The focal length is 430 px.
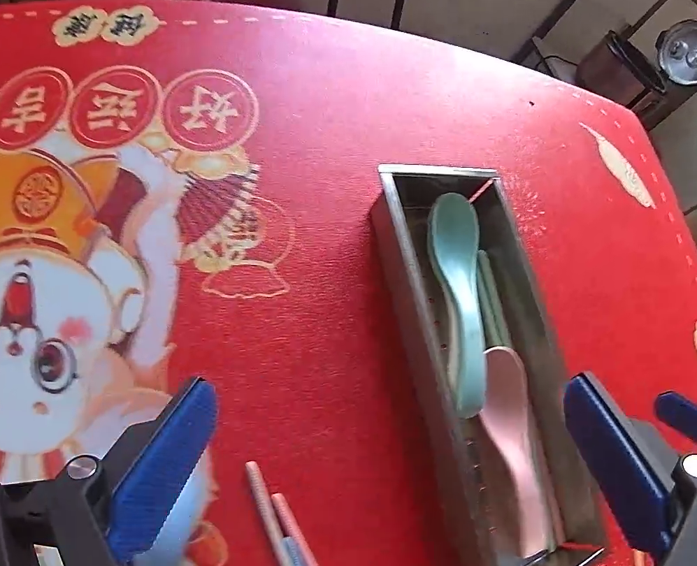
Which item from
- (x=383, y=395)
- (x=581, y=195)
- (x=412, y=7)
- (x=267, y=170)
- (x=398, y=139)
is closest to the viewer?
(x=383, y=395)

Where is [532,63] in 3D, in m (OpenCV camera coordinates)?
(0.603, -0.728, 1.206)

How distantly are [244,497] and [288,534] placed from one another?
0.030m

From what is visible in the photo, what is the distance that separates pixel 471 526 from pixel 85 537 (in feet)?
0.662

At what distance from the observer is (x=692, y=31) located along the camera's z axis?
894 millimetres

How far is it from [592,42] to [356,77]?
4.563 ft

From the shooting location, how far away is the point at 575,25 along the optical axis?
111.7 cm

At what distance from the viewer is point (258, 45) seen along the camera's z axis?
320mm

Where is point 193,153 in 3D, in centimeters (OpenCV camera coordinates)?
(-10.4, -8.4, 26.5)

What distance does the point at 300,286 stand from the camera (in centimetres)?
25.8

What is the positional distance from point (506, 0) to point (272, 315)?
128.2 centimetres

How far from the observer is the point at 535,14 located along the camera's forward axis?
3.561 ft

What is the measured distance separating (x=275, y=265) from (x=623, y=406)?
1.001ft

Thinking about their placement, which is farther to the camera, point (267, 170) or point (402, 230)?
point (267, 170)

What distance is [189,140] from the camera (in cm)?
26.7

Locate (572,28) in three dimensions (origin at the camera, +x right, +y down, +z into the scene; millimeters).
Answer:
(754, -865, 1137)

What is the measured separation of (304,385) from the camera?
236 mm

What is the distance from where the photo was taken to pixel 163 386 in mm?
211

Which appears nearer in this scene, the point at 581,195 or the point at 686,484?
the point at 686,484

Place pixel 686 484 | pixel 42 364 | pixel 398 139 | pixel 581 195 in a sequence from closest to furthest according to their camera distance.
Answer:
pixel 686 484 → pixel 42 364 → pixel 398 139 → pixel 581 195

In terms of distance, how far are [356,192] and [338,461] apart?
17.7 cm

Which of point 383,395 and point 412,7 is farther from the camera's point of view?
point 412,7

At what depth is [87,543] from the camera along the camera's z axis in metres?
0.052
